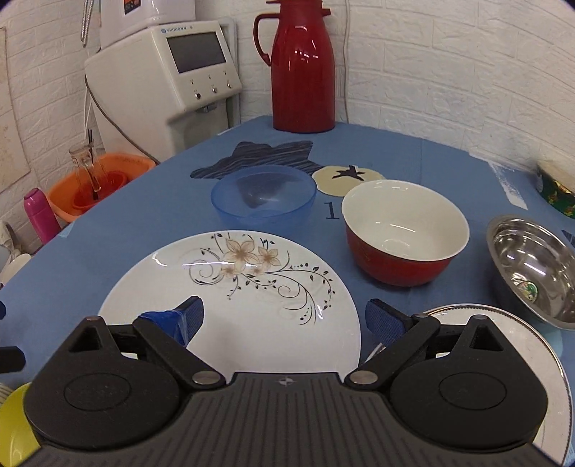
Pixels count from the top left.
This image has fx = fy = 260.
**Question:** Give the depth of the spot at pixel 203,294 relative to the camera. In inches, please. Reply in plain English.
**Answer:** Estimated at 8.1 inches.

**Question:** what is distance of the spot at pixel 275,172 to the camera
In inches, please. Reply in plain English.
**Answer:** I'd say 11.6 inches.

**Question:** I need the actual distance from the spot at pixel 220,352 to the spot at pixel 249,314, not the on-screen one. In inches, please. Reply in plain English.
**Answer:** Somewhere around 1.4 inches.

**Question:** Quick one: depth of the spot at pixel 249,314 in inches? Reply in plain English.
**Answer:** 7.5 inches or so.

**Question:** Is the spot at pixel 354,148 nearer to the point the photo was taken from than the spot at pixel 291,367?
**Answer:** No

